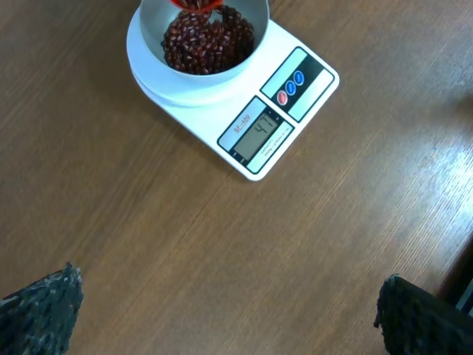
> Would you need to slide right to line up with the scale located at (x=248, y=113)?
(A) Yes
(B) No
(A)
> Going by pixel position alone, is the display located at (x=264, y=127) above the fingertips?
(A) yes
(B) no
(A)
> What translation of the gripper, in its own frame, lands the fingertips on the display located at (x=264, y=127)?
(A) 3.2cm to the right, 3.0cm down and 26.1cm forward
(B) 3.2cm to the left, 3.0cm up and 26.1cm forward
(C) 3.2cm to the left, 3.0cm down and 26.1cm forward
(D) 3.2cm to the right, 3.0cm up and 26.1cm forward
(A)
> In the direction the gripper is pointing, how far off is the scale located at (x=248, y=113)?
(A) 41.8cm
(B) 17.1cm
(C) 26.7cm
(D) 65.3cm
(C)
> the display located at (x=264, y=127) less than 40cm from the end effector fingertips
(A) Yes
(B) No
(A)
